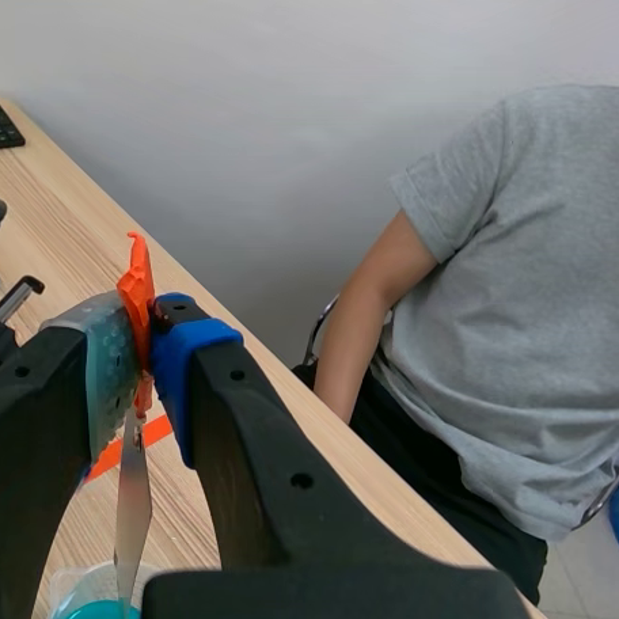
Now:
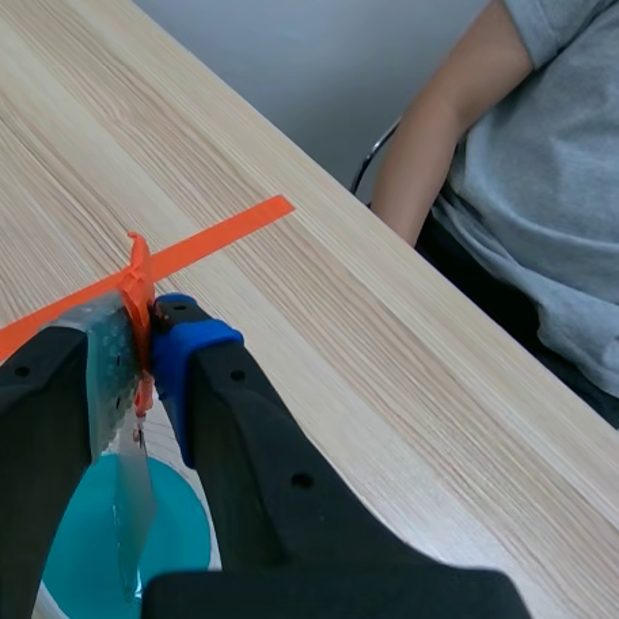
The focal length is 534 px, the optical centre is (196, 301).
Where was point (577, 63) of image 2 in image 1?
[467, 265]
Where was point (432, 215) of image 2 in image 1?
[370, 373]
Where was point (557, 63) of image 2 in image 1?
[454, 261]
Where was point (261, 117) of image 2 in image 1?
[221, 312]
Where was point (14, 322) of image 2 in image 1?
hidden
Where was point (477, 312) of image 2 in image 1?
[389, 476]
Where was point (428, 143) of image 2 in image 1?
[360, 318]
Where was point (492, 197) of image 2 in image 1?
[414, 363]
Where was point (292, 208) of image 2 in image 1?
hidden
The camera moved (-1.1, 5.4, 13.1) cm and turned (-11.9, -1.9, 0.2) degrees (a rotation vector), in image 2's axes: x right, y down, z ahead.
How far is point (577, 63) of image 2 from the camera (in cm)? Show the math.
In image 1: (467, 265)
Lens distortion: too large to triangulate
Estimated depth ~ 55.2 cm
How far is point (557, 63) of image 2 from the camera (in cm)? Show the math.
In image 1: (454, 261)
Lens distortion: too large to triangulate
Estimated depth ~ 58.0 cm
